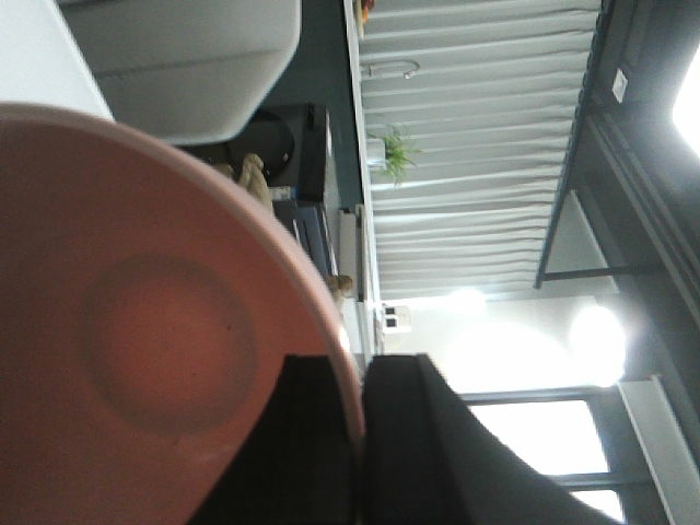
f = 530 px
nearer the camera, pixel x=372, y=471 or pixel x=199, y=214 = pixel x=372, y=471
nearer the camera, pixel x=170, y=264 or pixel x=195, y=41 = pixel x=170, y=264
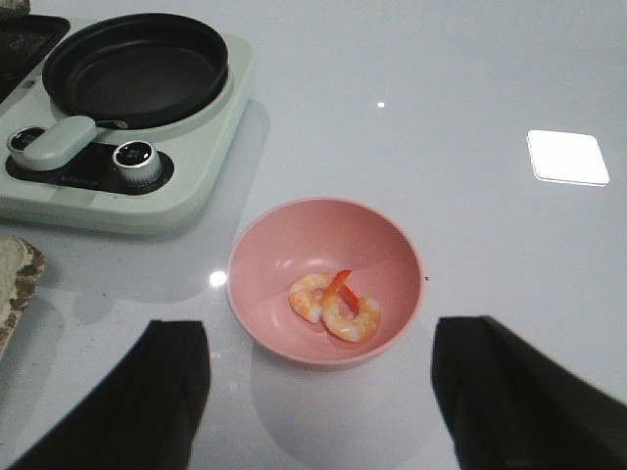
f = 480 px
nearer the camera, pixel x=90, y=117 or pixel x=287, y=120 = pixel x=90, y=117
nearer the camera, pixel x=272, y=397 or pixel x=506, y=340 = pixel x=506, y=340
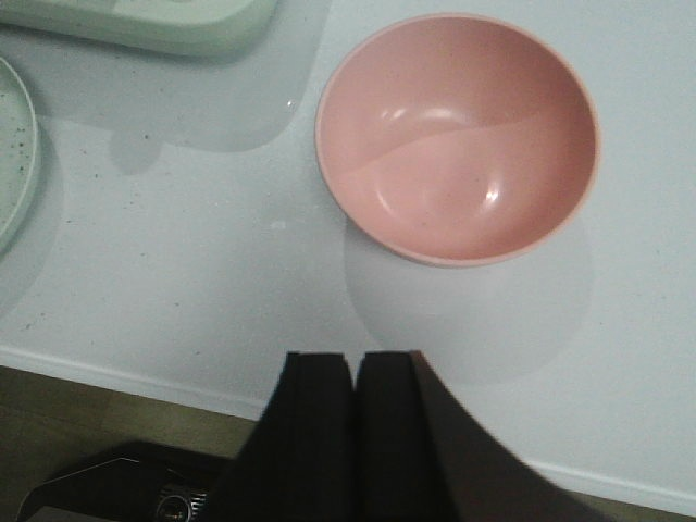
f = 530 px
nearer the camera, pixel x=508, y=393 or pixel x=456, y=461 = pixel x=456, y=461
nearer the camera, pixel x=166, y=336 or pixel x=317, y=390 = pixel x=317, y=390
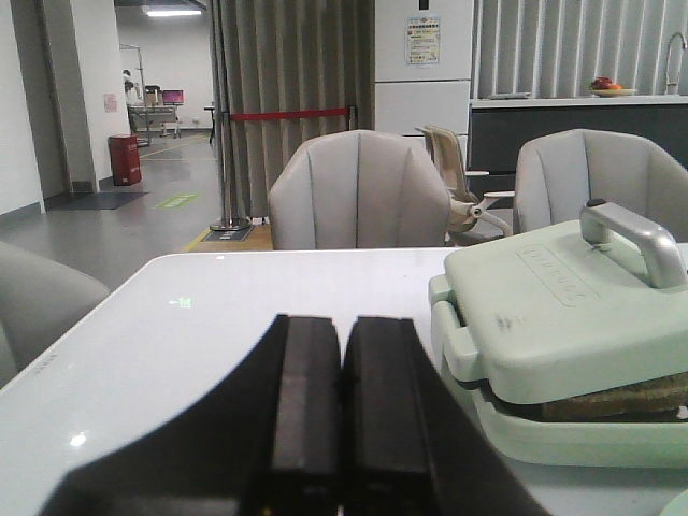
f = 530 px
nearer the camera, pixel x=503, y=491 or pixel x=601, y=280 = pixel x=503, y=491
nearer the camera, pixel x=539, y=483 or pixel x=277, y=311 = pixel x=539, y=483
